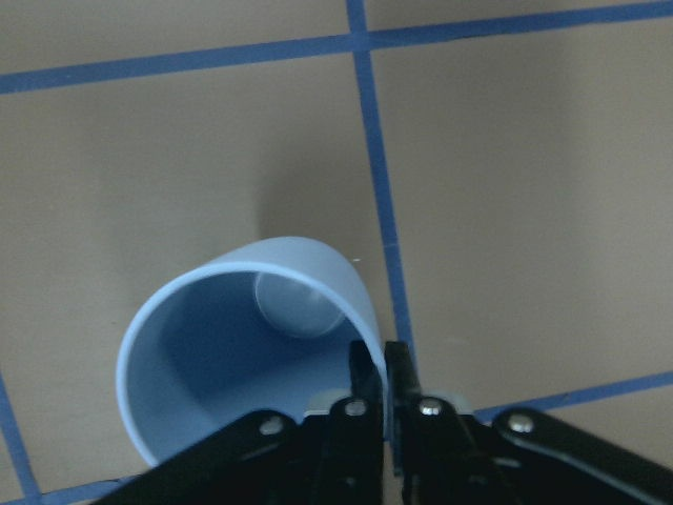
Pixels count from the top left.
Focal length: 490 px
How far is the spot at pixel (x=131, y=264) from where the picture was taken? The camera is 28.1 cm from the spot at pixel (x=131, y=264).
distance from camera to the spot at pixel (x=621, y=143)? The spot at pixel (x=621, y=143) sits about 30.0 cm away.
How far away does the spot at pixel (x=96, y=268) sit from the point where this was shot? Roughly 27.9 cm.
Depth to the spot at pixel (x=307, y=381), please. It's about 21.0 cm away.
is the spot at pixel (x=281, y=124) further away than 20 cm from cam Yes.
